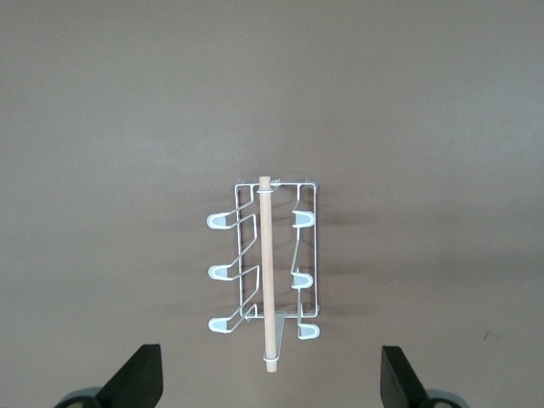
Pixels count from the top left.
claw alignment to the wooden rod at 265,180 - left by 2.5 centimetres, then up by 9.4 centimetres
jaw tips to the wooden rod at 265,180 forward along the tool axis - 28.5 centimetres
